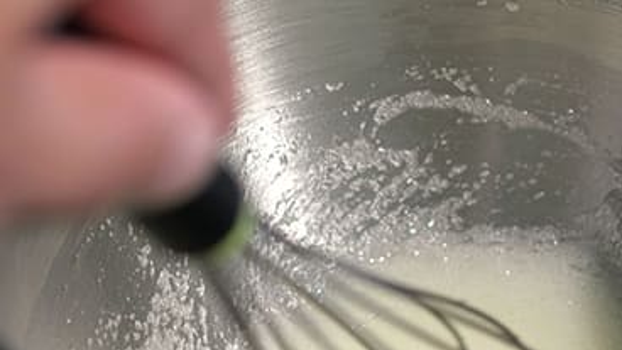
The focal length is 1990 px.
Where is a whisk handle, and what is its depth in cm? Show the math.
Location: (201, 210)
Endpoints: (63, 19), (230, 252)
Apparent size = √((230 - 63)² + (252 - 19)²) = 287 px
Physical size ≈ 6.5 cm
Depth = focal length × physical size / apparent size = 1990 × 6.5 / 287 = 45.1 cm
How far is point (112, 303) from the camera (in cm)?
56.5
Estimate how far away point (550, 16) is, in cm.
60.2
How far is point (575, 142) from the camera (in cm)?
62.4
